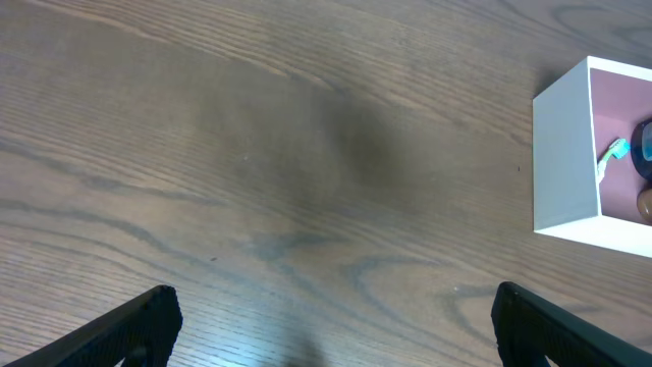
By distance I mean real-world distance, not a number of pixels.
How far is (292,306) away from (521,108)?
39.1 centimetres

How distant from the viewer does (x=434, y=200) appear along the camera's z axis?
1.295ft

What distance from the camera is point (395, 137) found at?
413 millimetres

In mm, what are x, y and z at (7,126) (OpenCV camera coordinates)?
(-355, -63, 361)

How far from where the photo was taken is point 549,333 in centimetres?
7.1

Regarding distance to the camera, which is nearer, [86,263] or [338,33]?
[86,263]

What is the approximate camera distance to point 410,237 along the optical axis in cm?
37.9

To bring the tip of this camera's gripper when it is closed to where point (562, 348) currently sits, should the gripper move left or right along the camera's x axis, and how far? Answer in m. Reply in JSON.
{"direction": "right", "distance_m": 0.049}

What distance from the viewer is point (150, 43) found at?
1.356 feet

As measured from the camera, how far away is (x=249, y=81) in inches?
16.27

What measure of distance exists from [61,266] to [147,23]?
305 mm

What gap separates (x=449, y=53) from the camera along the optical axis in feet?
1.516

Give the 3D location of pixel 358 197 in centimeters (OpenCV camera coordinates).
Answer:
(3.3, 1.5, 38.5)

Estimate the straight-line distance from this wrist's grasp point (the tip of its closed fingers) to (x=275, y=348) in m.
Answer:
0.273

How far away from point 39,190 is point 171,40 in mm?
229

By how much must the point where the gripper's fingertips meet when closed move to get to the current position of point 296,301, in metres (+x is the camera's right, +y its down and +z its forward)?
(-0.033, 0.088, 0.249)

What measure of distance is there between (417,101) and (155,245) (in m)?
0.354

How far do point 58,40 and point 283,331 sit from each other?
437mm

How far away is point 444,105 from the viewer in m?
0.435

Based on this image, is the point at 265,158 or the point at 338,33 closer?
the point at 265,158

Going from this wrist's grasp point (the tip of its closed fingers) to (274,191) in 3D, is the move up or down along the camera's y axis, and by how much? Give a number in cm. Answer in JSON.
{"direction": "up", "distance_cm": 2.6}

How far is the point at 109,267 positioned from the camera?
33.3 cm

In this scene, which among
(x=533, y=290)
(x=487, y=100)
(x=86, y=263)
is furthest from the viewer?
(x=487, y=100)

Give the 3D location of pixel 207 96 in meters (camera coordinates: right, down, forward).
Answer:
(-0.149, -0.107, 0.401)

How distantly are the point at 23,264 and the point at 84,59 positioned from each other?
0.241 meters

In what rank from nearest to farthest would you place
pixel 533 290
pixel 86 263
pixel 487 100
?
pixel 86 263, pixel 533 290, pixel 487 100

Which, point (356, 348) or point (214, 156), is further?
point (214, 156)
